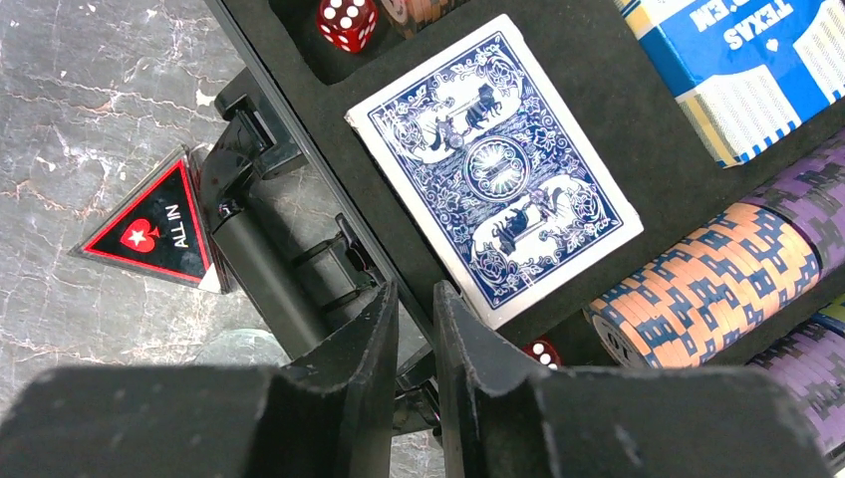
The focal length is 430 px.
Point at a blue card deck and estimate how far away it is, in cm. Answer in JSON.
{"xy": [485, 154], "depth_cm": 14.6}
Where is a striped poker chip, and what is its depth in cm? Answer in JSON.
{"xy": [802, 193], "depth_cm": 14.6}
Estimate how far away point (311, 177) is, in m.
0.201
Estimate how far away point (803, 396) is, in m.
0.143
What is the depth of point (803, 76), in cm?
15.1
